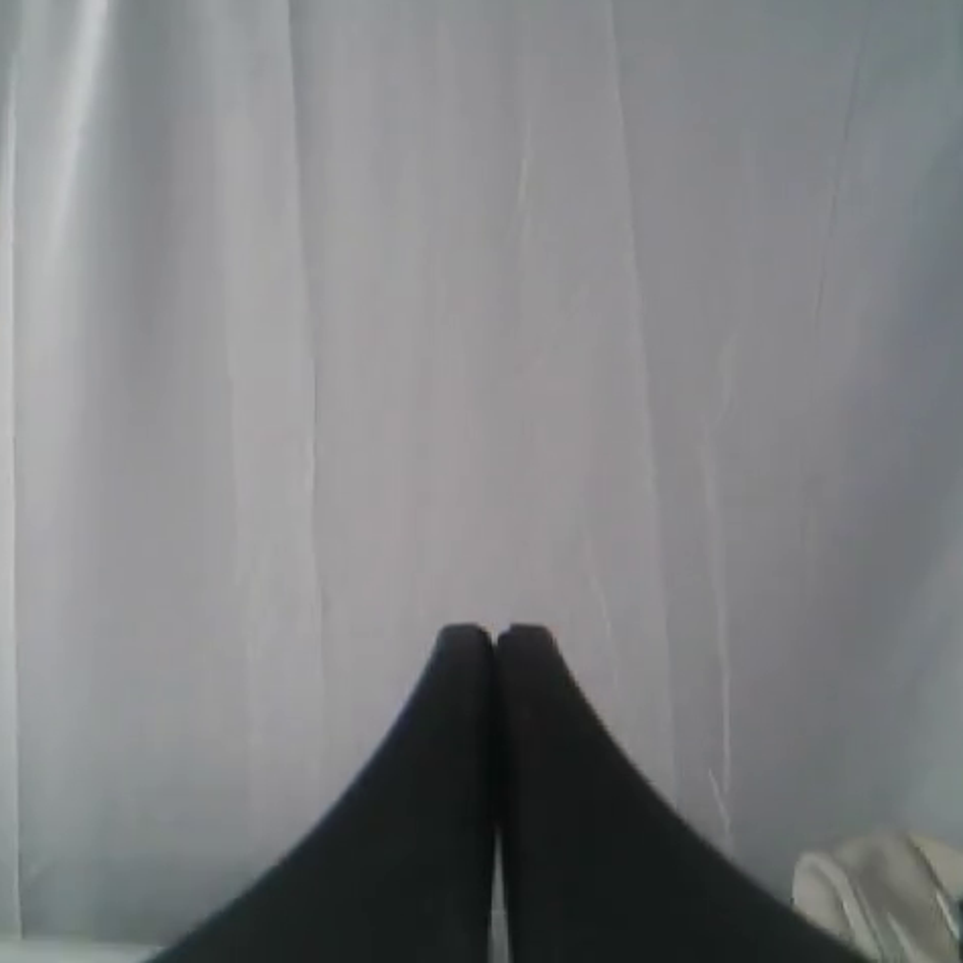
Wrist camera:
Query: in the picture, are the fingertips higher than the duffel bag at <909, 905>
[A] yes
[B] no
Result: A
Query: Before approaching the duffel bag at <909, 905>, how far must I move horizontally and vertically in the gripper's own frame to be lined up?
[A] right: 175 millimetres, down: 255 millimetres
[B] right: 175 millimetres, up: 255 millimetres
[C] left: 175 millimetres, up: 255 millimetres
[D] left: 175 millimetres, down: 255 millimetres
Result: A
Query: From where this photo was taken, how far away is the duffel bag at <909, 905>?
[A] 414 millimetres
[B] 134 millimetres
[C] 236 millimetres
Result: A
